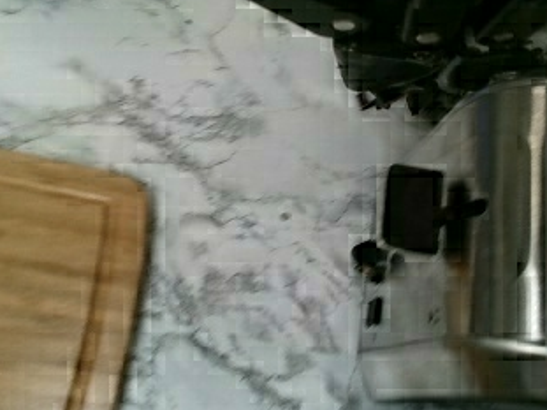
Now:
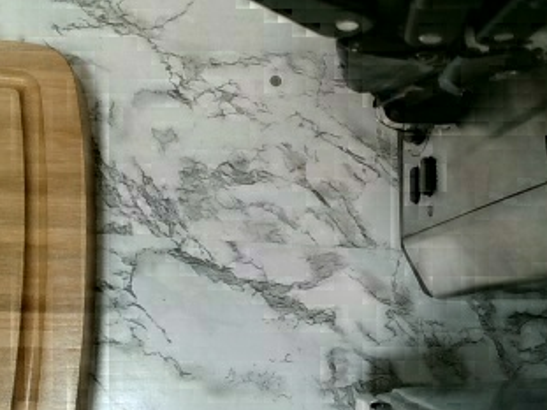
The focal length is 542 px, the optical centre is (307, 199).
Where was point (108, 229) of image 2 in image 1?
[145, 315]
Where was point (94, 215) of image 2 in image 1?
[137, 303]
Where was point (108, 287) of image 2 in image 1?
[136, 360]
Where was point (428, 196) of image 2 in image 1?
[376, 324]
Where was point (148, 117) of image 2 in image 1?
[189, 233]
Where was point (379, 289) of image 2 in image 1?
[337, 388]
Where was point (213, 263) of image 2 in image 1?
[216, 350]
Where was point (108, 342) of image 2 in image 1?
[128, 402]
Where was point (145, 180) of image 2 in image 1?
[178, 280]
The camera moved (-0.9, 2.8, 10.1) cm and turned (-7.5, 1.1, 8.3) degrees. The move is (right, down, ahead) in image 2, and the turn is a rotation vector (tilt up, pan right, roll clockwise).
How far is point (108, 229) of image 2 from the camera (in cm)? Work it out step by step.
Match in image 1: (145, 315)
Lens distortion: small
Without the rotation = (145, 315) rotated by (7.5, -1.1, -8.3) degrees = (150, 265)
Disparity in x = 150 - 108 = 42 px
Pixels from centre = 150 - 307 = -157 px
Depth = (focal length * move right - pixels from centre * move ahead) / disparity = (542 * (-0.9) - (-157) * 10.1) / 42 = (-487.8 - (-1585.7)) / 42 = 1097.9 / 42 = 26.1 cm
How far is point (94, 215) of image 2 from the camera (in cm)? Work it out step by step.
Match in image 1: (137, 303)
Lens distortion: small
Without the rotation = (137, 303) rotated by (7.5, -1.1, -8.3) degrees = (140, 255)
Disparity in x = 140 - 94 = 46 px
Pixels from centre = 140 - 307 = -167 px
Depth = (focal length * move right - pixels from centre * move ahead) / disparity = (542 * (-0.9) - (-167) * 10.1) / 46 = (-487.8 - (-1686.7)) / 46 = 1198.9 / 46 = 26.1 cm
